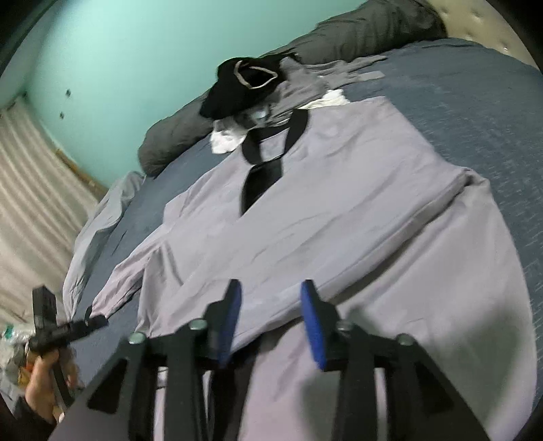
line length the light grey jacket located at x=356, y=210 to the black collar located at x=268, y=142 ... 30.5 centimetres
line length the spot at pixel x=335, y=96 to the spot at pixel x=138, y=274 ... 60.4 centimetres
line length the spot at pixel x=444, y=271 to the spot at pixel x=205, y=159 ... 71.0 centimetres
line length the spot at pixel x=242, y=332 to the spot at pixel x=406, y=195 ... 19.5 centimetres
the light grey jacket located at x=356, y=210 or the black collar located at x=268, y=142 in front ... The light grey jacket
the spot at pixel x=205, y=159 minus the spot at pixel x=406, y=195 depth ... 50.1 centimetres
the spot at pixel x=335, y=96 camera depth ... 41.0 centimetres
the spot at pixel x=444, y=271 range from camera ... 11.1 centimetres
